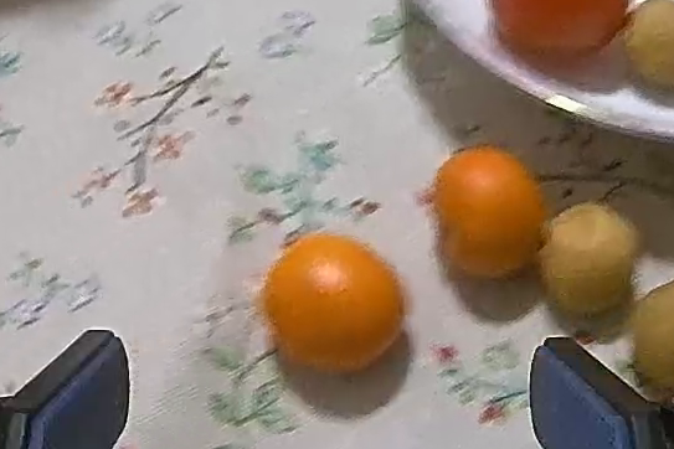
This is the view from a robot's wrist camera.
Counting pixel columns from the left edge, does the cloth seen at <86, 123> come after the middle column?
(A) yes (B) no
B
Is the list [the small orange seen at <334, 302>, the small yellow fruit seen at <588, 252>] already sorted by image x from smallest to largest, with x growing rightward?
(A) no (B) yes
B
Sweeping across the image from its left edge, which of the small yellow fruit seen at <588, 252> or the small orange seen at <334, 302> would the gripper draw level with first?
(A) the small yellow fruit (B) the small orange
B
Would the cloth seen at <86, 123> have to move rightward in the picture to reach its centre?
(A) no (B) yes
B
